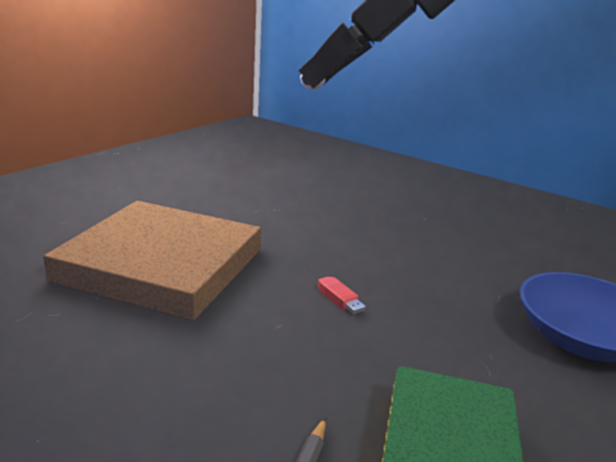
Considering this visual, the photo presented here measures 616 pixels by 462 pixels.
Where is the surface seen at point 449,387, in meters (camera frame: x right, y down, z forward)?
(0.088, 0.097, 0.349)

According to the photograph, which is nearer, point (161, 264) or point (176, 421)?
point (176, 421)

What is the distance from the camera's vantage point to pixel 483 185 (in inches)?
30.27

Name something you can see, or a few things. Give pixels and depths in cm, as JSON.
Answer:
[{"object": "box", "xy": [156, 258], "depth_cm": 47.1}, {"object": "USB stick", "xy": [340, 295], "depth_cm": 46.9}]

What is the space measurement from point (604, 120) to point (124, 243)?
24.67 inches

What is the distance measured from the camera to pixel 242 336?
0.42 metres

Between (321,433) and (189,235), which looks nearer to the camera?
(321,433)

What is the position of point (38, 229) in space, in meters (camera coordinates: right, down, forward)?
(-0.267, -0.001, 0.556)

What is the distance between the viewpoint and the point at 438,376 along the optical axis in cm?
35.8

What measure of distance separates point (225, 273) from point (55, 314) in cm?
13.5

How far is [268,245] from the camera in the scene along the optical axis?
22.07 inches

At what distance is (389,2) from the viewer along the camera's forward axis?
51.5 cm

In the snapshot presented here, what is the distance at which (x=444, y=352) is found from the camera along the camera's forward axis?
1.390 feet

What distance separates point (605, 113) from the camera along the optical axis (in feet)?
2.42

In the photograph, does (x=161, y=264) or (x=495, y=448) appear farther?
(x=161, y=264)

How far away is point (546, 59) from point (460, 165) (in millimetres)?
194

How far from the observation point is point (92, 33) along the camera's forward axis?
718 mm
